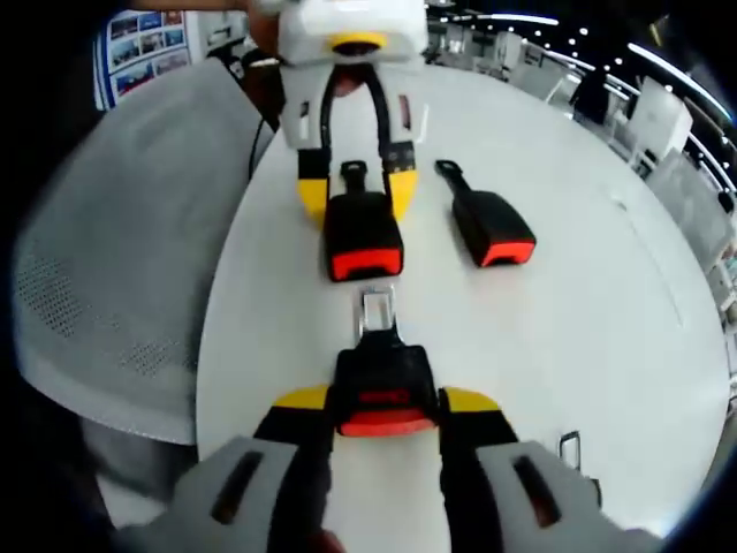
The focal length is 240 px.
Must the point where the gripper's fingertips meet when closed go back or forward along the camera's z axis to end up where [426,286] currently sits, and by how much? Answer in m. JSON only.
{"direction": "forward", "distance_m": 0.040}

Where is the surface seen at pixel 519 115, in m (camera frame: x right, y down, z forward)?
(0.389, -0.451, 0.461)

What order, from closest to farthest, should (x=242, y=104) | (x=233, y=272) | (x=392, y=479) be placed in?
(x=392, y=479)
(x=233, y=272)
(x=242, y=104)

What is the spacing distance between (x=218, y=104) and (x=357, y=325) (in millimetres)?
337

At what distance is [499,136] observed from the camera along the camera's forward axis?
33.4 centimetres

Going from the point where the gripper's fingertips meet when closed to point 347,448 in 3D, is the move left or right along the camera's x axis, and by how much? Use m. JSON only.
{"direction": "left", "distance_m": 0.020}

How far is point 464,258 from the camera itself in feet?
0.59

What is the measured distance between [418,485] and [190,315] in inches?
8.00

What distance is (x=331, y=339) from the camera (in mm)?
144

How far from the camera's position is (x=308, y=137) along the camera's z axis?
13.5 cm

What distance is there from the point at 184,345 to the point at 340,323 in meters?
0.13

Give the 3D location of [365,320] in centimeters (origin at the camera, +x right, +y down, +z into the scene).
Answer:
(-0.7, 2.4, 14.8)

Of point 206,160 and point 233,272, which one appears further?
point 206,160

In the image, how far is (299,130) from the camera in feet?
0.43

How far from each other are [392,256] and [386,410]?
0.09 m

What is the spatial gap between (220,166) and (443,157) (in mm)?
273

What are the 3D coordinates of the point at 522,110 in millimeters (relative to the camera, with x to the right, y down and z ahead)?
(458, -541, 520)

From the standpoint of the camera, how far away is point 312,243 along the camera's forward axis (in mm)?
185

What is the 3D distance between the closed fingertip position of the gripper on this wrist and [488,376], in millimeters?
65

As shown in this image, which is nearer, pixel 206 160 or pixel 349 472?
pixel 349 472

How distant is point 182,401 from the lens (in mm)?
114

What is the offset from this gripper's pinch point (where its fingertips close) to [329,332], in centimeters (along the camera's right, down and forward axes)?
(-3.3, -3.1, 2.1)

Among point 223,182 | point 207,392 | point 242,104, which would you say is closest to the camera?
point 207,392

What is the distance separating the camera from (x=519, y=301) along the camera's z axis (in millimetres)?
159

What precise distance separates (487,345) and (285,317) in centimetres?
13.3

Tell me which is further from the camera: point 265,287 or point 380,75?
point 265,287

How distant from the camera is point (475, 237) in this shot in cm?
16.8
